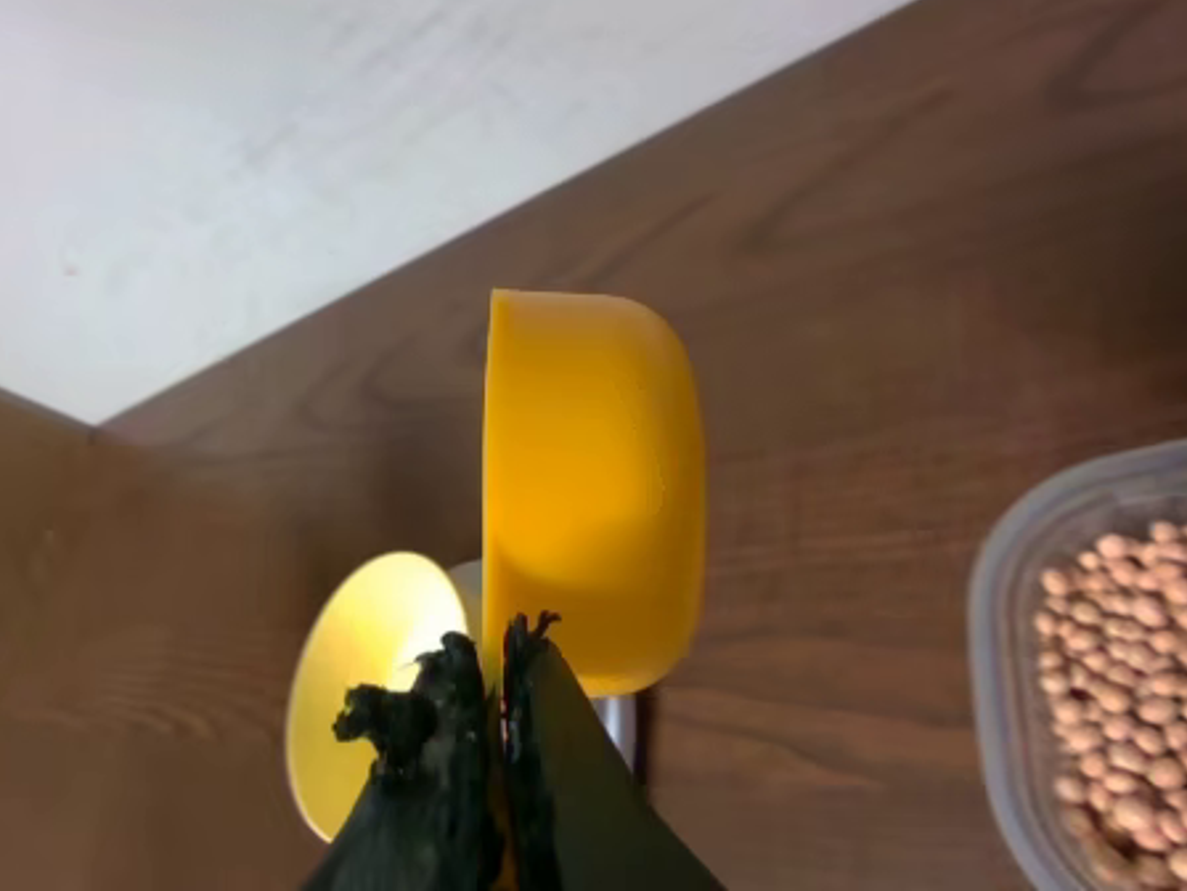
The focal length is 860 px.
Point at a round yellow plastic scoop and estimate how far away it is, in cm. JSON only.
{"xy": [390, 611], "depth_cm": 39.4}
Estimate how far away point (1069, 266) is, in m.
0.305
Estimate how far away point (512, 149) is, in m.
0.532
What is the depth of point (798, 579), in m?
0.332
